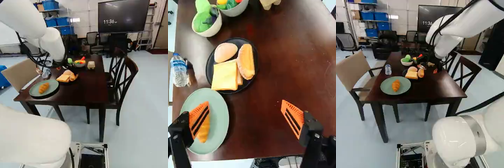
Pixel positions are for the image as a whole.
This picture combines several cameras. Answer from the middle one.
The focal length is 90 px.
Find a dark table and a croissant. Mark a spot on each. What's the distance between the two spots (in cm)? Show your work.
Dark table: at (279, 62), depth ≈ 33.7 cm
Croissant: at (204, 131), depth ≈ 34.2 cm
Difference across the image ≈ 38.8 cm
Depth difference = 34.2 − 33.7 = 0.5 cm
Distance = √(difference across the image² + depth difference²) = √(38.8² + 0.5²) = 38.8 cm
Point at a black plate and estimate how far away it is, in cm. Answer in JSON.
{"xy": [210, 68], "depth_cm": 42.8}
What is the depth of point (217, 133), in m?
0.345
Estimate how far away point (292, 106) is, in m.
0.150
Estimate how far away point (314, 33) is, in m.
0.319
